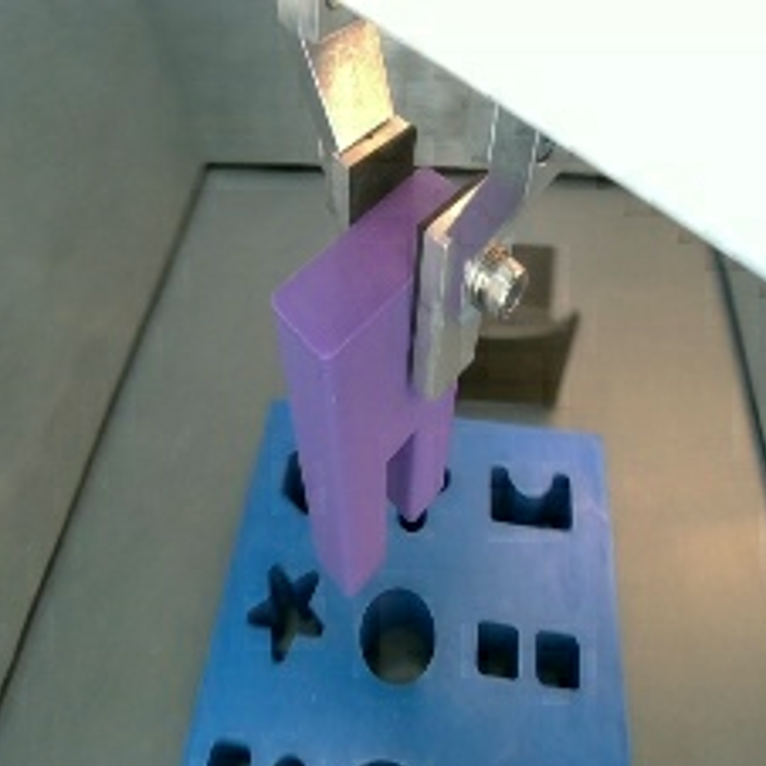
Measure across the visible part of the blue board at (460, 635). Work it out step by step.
Actual size ≈ 22.7 cm
Opposite edges: (215, 635), (618, 635)
Size in pixels = 618 − 215 = 403 px
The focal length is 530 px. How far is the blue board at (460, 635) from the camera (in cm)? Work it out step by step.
Distance from the camera = focal length × actual size ÷ size in pixels = 530 × 22.7 ÷ 403 = 29.9 cm
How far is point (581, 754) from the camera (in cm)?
26.7
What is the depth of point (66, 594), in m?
0.379
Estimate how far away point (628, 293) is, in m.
0.472
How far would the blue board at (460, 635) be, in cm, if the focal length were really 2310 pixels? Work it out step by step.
Distance from the camera = focal length × actual size ÷ size in pixels = 2310 × 22.7 ÷ 403 = 130.1 cm
